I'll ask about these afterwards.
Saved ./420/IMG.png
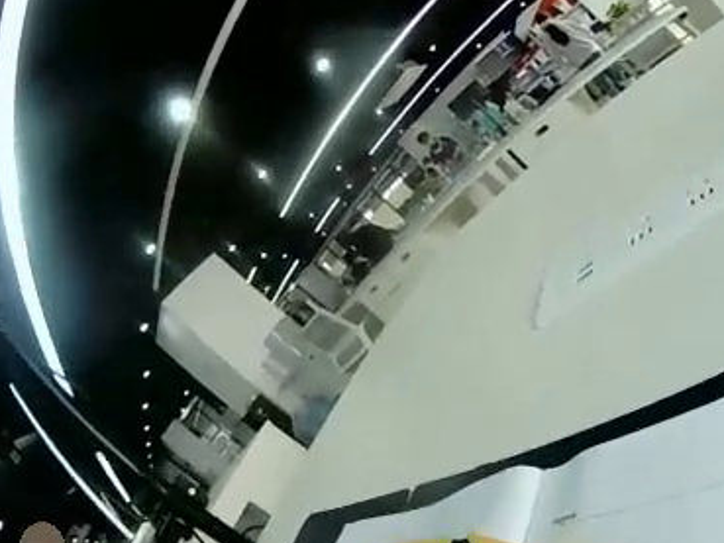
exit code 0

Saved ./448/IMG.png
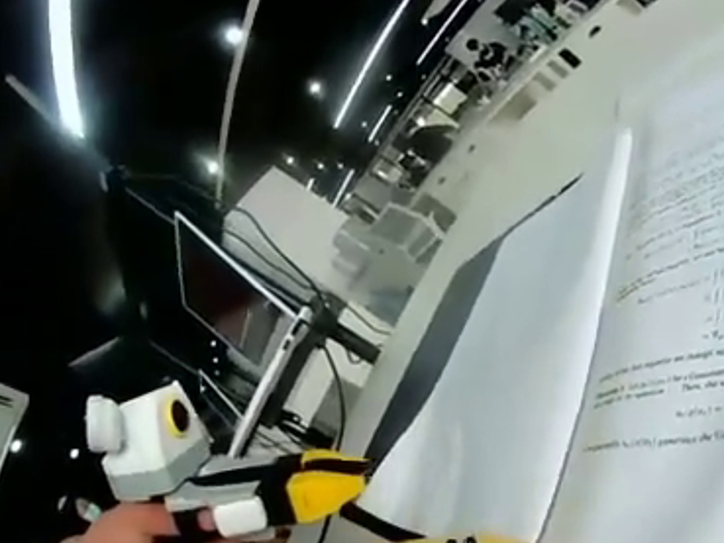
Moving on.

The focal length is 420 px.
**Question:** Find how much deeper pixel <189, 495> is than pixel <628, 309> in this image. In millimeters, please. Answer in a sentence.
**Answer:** The difference in camera distance, pixel <189, 495> minus pixel <628, 309>, is 81 millimetres.

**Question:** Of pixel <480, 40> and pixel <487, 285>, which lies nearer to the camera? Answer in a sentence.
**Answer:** Of pixel <487, 285> and pixel <480, 40>, the one nearer the lens is pixel <487, 285>.

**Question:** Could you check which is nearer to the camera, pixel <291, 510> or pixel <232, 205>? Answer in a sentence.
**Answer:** Of pixel <291, 510> and pixel <232, 205>, nearest the camera position is pixel <291, 510>.

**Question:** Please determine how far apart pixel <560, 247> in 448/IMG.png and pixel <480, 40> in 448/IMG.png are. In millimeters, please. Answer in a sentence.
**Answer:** The distance separating pixel <560, 247> in 448/IMG.png and pixel <480, 40> in 448/IMG.png is roughly 5456 millimetres.

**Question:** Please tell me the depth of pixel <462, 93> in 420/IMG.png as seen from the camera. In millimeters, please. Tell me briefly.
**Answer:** The camera depth at pixel <462, 93> in 420/IMG.png is 4779 millimetres.

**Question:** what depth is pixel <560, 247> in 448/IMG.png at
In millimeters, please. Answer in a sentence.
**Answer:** Seen from the camera, pixel <560, 247> in 448/IMG.png lies at a depth of 258 millimetres.

